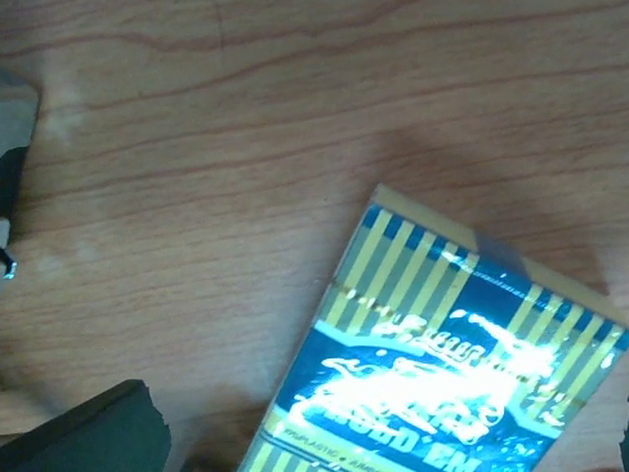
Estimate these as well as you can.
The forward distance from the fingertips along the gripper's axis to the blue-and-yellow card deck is 2 centimeters.
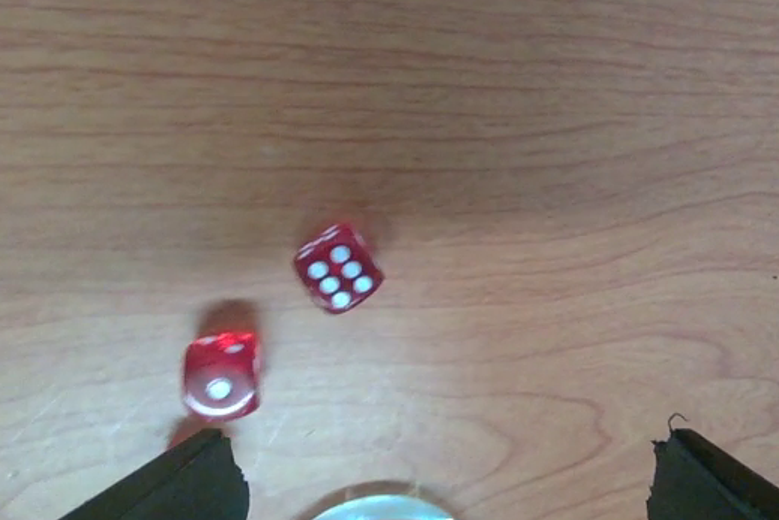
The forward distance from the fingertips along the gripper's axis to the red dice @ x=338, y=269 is 4 centimeters.
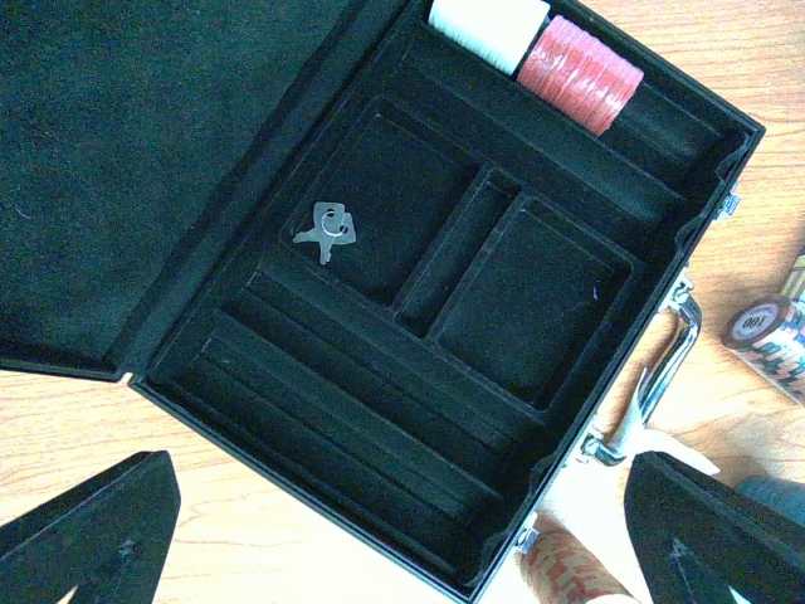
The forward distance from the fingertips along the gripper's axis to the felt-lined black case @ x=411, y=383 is 15 centimeters.
